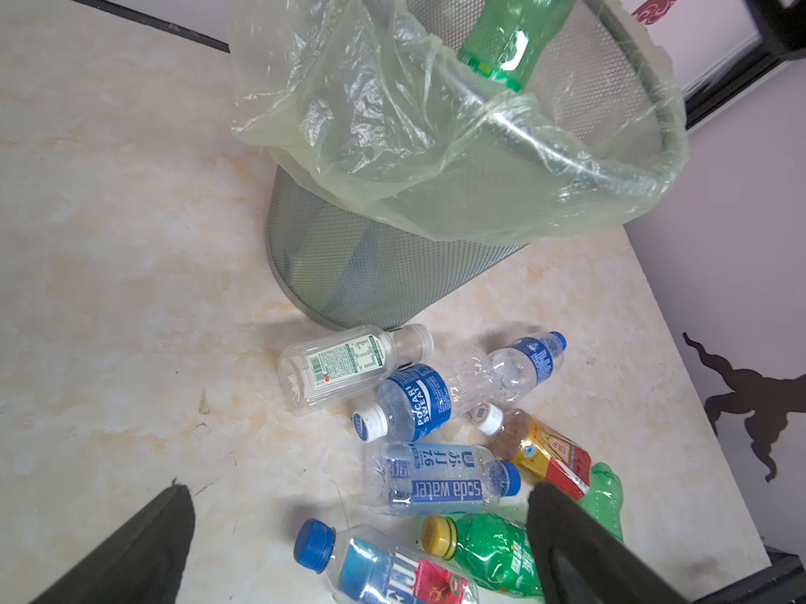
Horizontal side of the fingertips where the blue-labelled bottle @ column 423, row 479 appears: right
To line up with the blue-capped bottle @ column 431, row 393, the gripper should sidestep right.
The vertical direction in the picture that takes the white-labelled bottle @ column 342, row 364 to the blue-labelled bottle @ column 423, row 479 is down.
Shifting the white-labelled bottle @ column 342, row 364 onto where the blue-capped bottle @ column 431, row 393 is means going, along the camera's axes, 8.4 cm right, 2.9 cm down and 1.9 cm forward.
